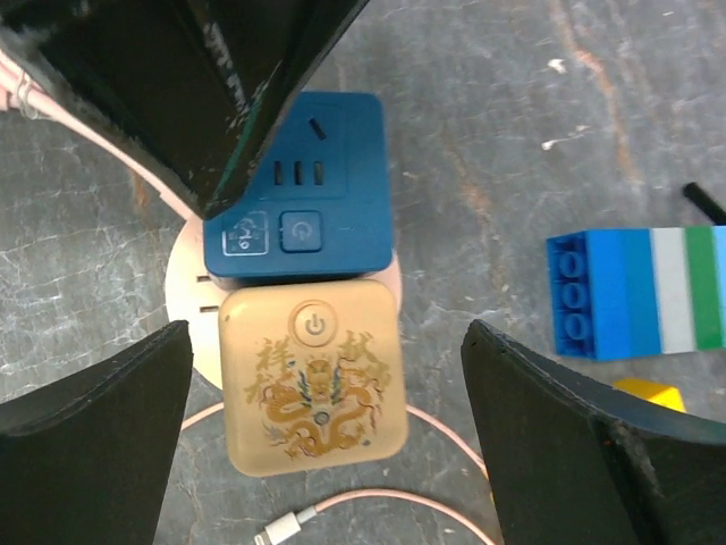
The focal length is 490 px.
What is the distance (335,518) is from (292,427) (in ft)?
0.378

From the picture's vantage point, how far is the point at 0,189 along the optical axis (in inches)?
8.05

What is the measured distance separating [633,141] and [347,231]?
226mm

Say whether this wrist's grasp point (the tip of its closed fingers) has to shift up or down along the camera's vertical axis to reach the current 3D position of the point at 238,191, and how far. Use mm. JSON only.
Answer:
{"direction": "up", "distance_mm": 38}

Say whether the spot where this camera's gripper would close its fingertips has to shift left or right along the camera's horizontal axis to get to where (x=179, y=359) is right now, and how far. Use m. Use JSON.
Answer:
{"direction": "left", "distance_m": 0.040}

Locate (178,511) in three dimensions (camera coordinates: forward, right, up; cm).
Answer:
(21.5, -8.3, -10.8)

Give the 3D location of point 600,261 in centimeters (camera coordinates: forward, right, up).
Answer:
(24.6, 11.6, 0.5)

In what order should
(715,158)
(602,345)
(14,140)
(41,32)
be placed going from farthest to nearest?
(715,158)
(602,345)
(14,140)
(41,32)

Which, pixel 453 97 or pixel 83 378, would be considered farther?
pixel 453 97

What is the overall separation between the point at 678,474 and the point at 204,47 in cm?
9.2

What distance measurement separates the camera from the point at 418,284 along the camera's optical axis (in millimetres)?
254

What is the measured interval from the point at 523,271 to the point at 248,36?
216 mm

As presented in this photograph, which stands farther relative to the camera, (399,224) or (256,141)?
(399,224)

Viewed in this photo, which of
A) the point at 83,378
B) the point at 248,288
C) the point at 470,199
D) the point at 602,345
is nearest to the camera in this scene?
the point at 83,378

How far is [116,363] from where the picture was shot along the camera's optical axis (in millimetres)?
103

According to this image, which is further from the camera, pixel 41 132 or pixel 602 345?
pixel 602 345

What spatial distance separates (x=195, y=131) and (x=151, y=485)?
8.1 cm

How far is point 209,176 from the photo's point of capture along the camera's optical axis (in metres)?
0.114

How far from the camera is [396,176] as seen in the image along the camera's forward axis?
0.836ft

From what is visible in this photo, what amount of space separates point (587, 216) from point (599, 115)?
0.060m

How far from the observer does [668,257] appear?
25.7cm

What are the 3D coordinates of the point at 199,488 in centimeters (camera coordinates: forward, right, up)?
(21.8, -7.5, -9.9)

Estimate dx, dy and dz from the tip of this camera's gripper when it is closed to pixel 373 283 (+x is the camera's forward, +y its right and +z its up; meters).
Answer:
(0.007, 0.014, 0.014)

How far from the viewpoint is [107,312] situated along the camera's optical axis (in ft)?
0.699

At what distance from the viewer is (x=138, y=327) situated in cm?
21.6

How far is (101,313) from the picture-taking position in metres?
0.212

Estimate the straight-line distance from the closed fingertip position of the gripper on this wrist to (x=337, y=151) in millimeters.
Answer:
56
